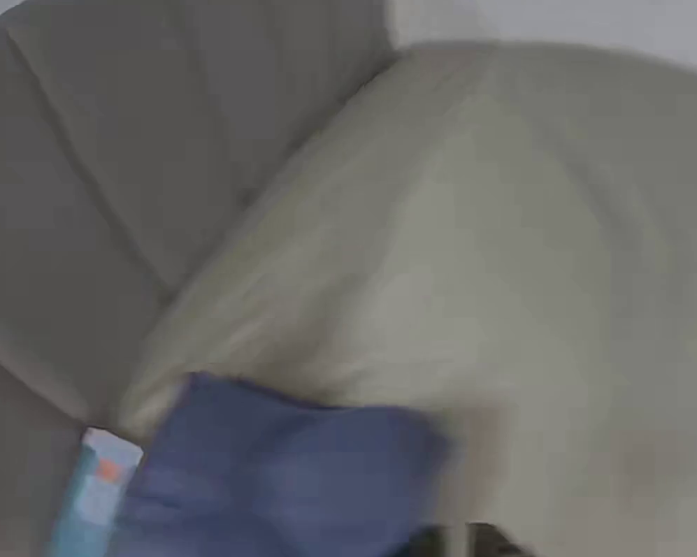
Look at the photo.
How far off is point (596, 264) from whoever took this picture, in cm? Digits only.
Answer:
32
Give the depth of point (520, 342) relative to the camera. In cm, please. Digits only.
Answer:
28
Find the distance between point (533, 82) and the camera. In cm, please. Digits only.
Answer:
65
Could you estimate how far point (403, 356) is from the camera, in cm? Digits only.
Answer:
30
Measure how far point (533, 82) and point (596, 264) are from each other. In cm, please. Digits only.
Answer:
50
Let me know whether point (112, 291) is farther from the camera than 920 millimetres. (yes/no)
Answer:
No.
